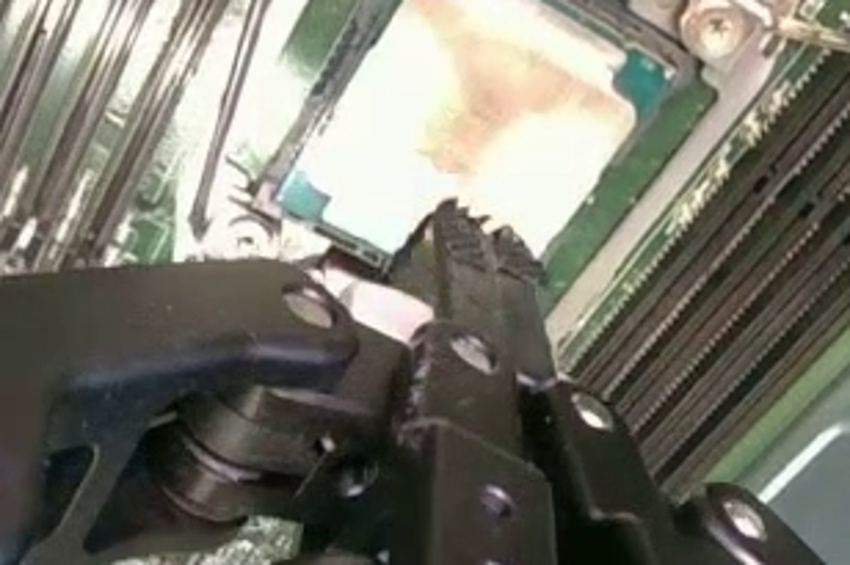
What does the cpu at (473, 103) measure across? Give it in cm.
Something like 4.4 centimetres.
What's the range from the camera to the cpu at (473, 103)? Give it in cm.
17.3 centimetres from the camera.
